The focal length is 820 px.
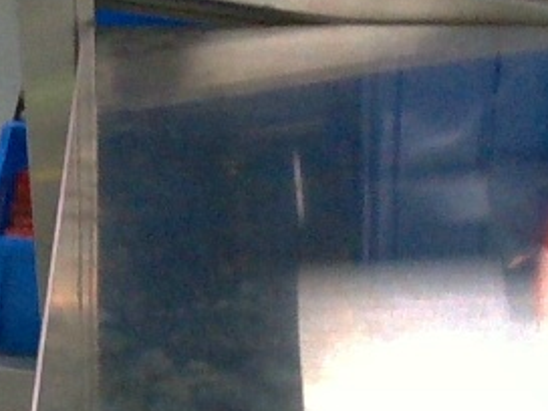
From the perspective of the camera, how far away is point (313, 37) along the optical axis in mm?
705

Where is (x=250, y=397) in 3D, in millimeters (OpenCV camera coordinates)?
(-9, 69, 290)

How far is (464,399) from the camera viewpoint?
30.2 centimetres

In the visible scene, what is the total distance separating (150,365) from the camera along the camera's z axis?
0.300m

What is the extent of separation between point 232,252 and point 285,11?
41.3 centimetres

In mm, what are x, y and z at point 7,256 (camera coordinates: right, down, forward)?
(-307, 59, 901)

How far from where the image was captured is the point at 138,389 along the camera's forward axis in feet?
0.942

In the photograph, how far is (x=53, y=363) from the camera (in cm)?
29.4

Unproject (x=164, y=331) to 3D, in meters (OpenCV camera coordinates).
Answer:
(-0.044, 0.051, 0.321)

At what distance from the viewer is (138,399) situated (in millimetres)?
283

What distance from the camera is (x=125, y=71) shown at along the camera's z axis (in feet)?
1.954

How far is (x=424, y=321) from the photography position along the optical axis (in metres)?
0.345

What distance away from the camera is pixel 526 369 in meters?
0.322

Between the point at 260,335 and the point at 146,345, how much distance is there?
0.151ft
